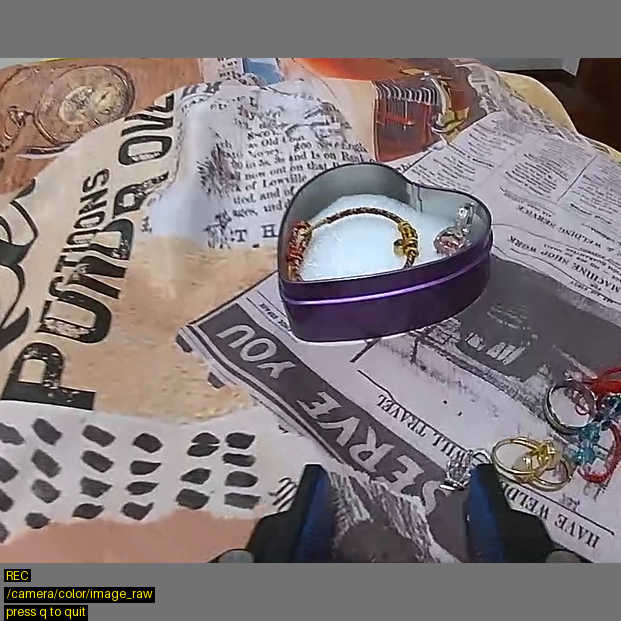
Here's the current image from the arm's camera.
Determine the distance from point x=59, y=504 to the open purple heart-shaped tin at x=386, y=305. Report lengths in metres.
About 0.15 metres.

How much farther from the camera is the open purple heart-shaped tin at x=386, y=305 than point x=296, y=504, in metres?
About 0.08 metres.

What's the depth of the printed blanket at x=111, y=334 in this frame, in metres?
About 0.18 metres.

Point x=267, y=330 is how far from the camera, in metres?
About 0.21 metres.

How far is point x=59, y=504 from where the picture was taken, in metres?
About 0.12 metres.

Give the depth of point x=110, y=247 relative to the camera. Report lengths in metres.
About 0.22 metres.

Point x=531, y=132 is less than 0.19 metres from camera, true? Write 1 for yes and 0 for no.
0

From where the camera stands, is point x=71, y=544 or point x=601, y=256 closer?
Point x=71, y=544.

